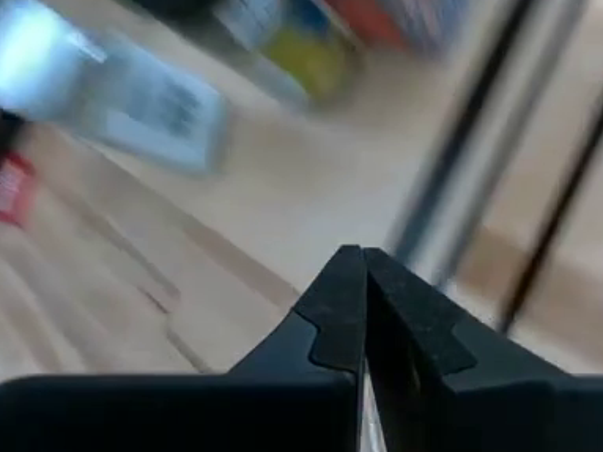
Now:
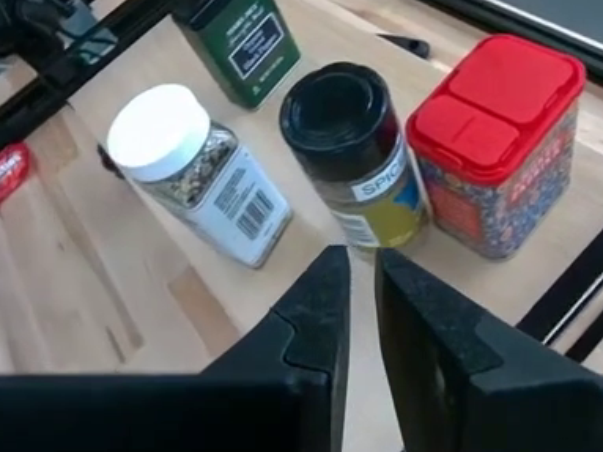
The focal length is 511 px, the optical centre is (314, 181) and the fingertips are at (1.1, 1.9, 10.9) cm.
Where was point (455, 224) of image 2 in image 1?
[384, 38]
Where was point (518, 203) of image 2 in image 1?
out of view
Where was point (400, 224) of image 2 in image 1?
[320, 61]
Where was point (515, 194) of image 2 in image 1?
out of view
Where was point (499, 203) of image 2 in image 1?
out of view
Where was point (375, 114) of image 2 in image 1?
out of view
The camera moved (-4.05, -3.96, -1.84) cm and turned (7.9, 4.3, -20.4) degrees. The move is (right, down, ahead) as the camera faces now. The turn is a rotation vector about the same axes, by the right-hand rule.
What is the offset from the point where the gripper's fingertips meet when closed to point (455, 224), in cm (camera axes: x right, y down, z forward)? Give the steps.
Match in image 1: (384, 38)
Lens distortion: small
Without the rotation = (384, 38) rotated by (-7.9, -4.3, 20.4) degrees = (376, 136)
Shift in y = 136 - 224 = -88 px
Pixels from centre = 136 - 181 = -45 px
Depth = (focal length · move down - pixels from centre · move ahead) / shift = (511 · (-3.96) - (-45) · (-1.84)) / (-88) = (-2023.56 - 82.8) / (-88) = -2106.36 / (-88) = 23.9 cm
Right of the camera = (x - centre x) · depth / focal length = (455 - 314) · 23.9 / 511 = 6.6 cm
Down from the camera = (y - centre y) · depth / focal length = (224 - 181) · 23.9 / 511 = 2.0 cm
Offset = (right, down, depth) - fingertips = (6.6, 2.0, 23.9) - (1.1, 1.9, 10.9) = (5.5, 0.1, 13.0) cm
Between the fingers? no
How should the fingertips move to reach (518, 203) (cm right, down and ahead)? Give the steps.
Match in image 1: out of view, so can't triangulate
Estimated depth ≈ 21.3 cm
Right of the camera = (x - centre x) · depth / focal length = (518 - 314) · 21.3 / 511 = 8.5 cm
Down from the camera = (y - centre y) · depth / focal length = (203 - 181) · 21.3 / 511 = 0.9 cm
Offset = (right, down, depth) - fingertips = (8.5, 0.9, 21.3) - (1.1, 1.9, 10.9) = (7.4, -1.0, 10.4) cm
Between the fingers? no
